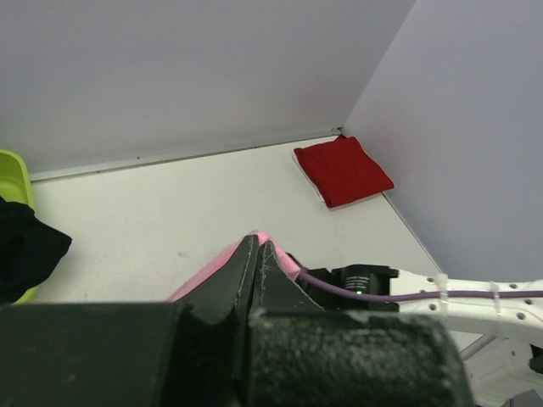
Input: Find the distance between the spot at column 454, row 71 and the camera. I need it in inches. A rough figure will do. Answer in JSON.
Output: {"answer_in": 31}
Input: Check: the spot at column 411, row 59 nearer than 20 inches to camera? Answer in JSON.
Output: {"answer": false}
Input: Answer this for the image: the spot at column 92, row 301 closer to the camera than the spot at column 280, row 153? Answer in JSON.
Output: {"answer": true}
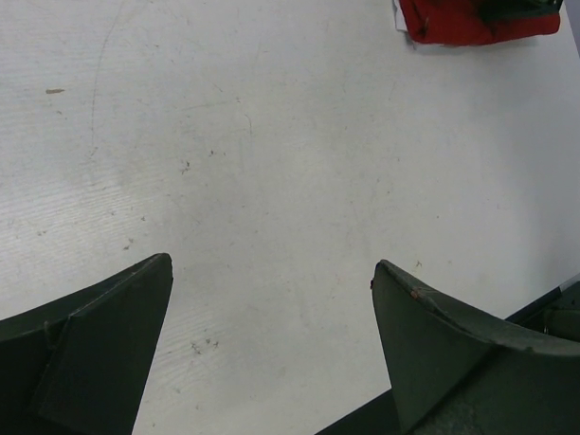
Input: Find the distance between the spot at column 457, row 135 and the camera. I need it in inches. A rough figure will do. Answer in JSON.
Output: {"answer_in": 18}
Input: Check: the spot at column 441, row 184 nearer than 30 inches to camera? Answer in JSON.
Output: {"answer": true}
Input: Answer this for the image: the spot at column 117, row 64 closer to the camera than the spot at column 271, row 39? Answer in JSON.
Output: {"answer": true}
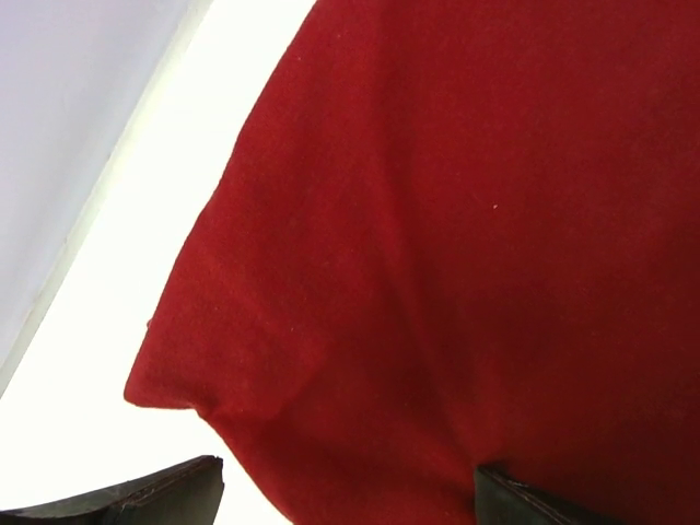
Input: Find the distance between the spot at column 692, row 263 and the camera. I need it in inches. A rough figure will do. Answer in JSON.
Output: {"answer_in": 4}
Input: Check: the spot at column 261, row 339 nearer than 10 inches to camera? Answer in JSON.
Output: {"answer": true}
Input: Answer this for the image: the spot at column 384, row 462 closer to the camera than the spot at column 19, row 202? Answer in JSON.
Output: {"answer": true}
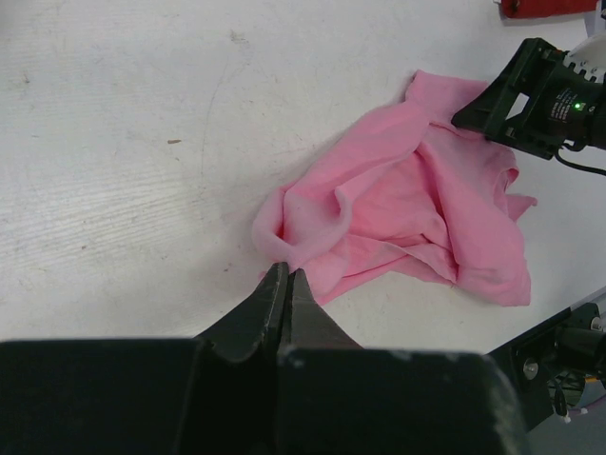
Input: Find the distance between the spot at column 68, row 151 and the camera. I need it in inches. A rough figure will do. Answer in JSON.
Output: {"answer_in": 13}
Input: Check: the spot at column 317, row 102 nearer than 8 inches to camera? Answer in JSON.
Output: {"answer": false}
